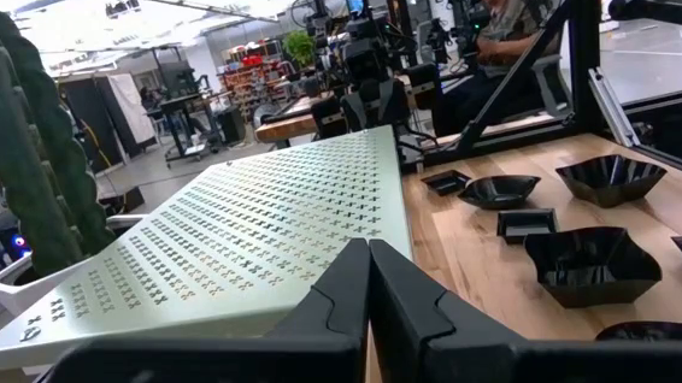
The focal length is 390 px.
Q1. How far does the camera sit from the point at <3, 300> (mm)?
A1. 334 mm.

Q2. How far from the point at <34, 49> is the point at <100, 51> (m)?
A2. About 5.324 m, straight-line.

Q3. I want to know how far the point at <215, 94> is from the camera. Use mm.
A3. Maybe 4983 mm.

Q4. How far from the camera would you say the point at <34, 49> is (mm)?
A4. Looks like 343 mm.

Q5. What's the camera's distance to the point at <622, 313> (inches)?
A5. It's about 14.3 in away.

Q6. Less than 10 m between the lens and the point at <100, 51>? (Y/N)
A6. Y.

